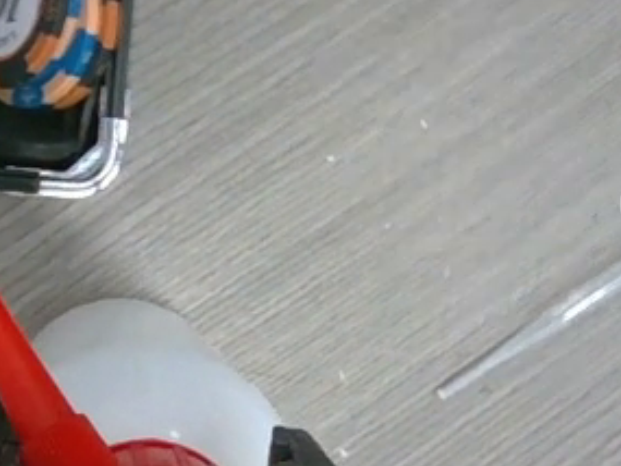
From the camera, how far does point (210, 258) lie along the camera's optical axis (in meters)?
0.260

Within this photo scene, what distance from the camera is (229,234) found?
0.858 ft

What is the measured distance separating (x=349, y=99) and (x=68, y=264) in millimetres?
90

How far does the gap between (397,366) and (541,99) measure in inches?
3.48

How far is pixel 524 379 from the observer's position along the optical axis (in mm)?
296

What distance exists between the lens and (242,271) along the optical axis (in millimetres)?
264

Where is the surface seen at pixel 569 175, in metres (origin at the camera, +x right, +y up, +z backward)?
(0.076, 0.016, -0.295)

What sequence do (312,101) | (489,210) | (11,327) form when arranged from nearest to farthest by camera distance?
(11,327)
(312,101)
(489,210)

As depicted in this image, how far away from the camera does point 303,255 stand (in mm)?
269

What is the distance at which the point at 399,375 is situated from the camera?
28.2 centimetres

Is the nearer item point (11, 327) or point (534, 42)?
point (11, 327)

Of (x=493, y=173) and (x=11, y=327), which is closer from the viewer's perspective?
(x=11, y=327)

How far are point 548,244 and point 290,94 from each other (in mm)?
92

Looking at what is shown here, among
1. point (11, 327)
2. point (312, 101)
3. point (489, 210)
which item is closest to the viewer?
point (11, 327)

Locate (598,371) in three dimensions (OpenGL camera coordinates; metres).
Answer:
(0.088, -0.044, -0.304)

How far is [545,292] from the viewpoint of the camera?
0.972 feet

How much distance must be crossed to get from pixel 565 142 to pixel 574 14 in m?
0.037

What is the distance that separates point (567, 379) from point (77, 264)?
0.155 m

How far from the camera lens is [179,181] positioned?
256mm

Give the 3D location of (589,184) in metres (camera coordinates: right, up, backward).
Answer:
(0.082, 0.014, -0.298)

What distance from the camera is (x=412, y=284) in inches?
11.07

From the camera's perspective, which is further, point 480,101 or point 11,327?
point 480,101

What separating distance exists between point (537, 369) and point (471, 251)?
44mm
